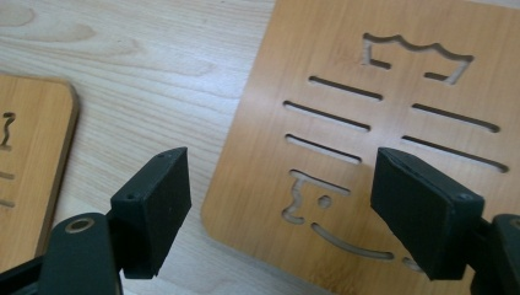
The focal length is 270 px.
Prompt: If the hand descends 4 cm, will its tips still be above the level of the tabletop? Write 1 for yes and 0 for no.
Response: 0.

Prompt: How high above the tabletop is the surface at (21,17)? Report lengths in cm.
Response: 0 cm.

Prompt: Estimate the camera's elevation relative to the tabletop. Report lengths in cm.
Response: 13 cm.

